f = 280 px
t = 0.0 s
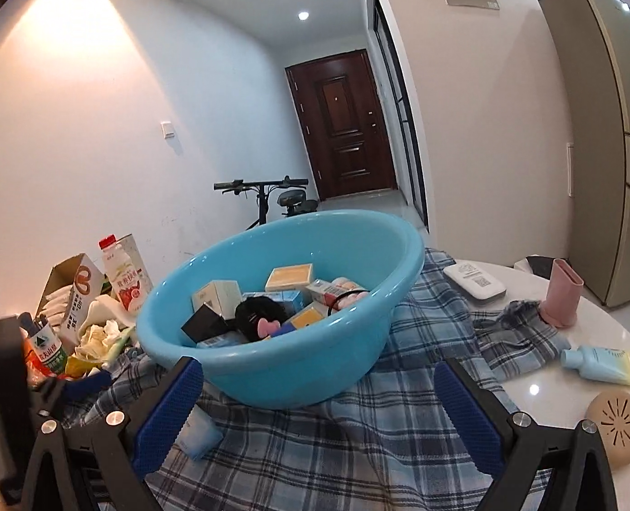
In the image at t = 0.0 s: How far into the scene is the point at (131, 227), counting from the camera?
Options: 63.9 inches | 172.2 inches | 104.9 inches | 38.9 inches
38.9 inches
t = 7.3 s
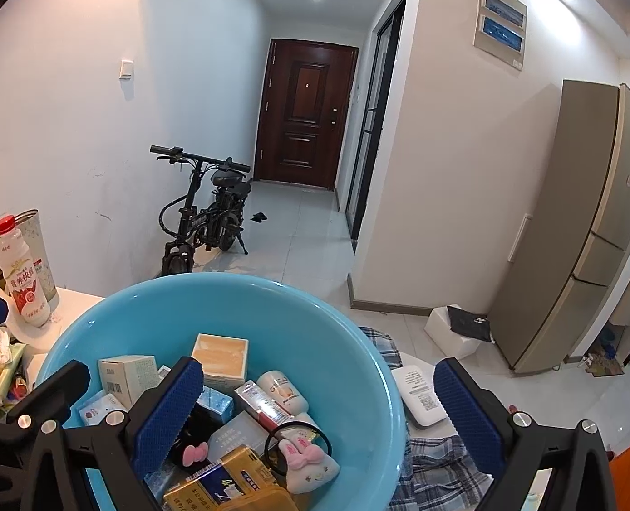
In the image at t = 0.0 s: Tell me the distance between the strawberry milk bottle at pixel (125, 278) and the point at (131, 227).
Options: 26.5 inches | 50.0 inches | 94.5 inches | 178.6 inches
26.5 inches
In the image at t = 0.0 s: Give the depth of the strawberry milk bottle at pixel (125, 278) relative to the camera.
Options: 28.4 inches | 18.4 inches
18.4 inches
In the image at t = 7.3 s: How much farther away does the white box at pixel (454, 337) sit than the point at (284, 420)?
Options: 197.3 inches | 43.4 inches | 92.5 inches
43.4 inches
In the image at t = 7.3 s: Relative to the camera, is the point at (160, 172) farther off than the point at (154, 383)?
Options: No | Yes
Yes
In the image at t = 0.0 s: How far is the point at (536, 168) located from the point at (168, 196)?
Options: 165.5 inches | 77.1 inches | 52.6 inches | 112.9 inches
77.1 inches
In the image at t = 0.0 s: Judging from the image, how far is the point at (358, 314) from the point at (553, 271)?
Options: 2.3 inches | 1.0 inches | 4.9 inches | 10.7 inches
10.7 inches
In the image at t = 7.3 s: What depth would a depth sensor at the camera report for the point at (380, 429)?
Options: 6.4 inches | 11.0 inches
6.4 inches
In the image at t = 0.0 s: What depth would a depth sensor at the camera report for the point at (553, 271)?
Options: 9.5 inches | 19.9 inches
9.5 inches
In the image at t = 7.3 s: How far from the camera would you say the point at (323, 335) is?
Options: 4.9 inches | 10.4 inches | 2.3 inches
10.4 inches
